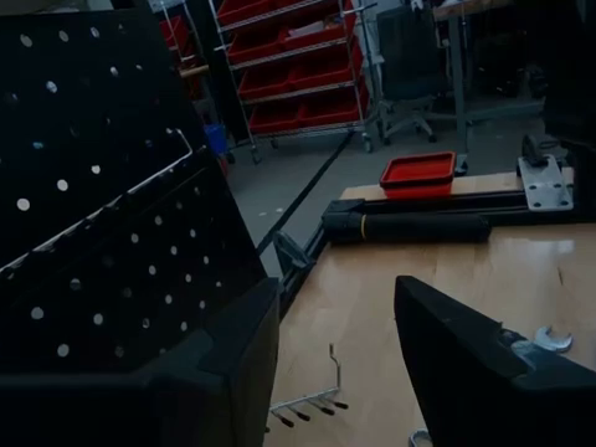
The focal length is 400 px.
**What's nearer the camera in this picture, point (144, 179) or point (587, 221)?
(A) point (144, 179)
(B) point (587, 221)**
A

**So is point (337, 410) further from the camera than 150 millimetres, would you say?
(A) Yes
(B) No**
A

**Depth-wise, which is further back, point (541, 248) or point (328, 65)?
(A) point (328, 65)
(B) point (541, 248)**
A

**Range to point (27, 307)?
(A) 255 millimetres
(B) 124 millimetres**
A

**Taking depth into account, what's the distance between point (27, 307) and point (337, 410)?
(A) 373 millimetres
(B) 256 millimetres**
B

